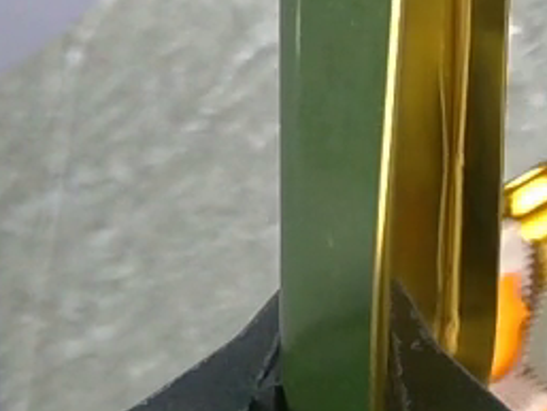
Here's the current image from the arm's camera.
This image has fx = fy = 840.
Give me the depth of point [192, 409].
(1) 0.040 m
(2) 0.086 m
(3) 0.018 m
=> (2) 0.086 m
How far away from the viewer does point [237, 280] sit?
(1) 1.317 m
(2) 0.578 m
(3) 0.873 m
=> (2) 0.578 m
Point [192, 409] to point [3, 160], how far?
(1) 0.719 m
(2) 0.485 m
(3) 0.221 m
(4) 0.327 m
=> (1) 0.719 m
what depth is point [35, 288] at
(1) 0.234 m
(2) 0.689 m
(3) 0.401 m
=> (2) 0.689 m
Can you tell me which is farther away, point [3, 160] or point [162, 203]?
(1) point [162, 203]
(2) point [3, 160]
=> (2) point [3, 160]
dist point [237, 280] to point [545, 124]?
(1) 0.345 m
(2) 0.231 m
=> (2) 0.231 m
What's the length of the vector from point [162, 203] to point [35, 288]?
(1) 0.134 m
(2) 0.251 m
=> (1) 0.134 m
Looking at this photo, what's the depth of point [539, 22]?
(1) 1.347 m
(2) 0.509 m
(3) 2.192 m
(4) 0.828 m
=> (2) 0.509 m
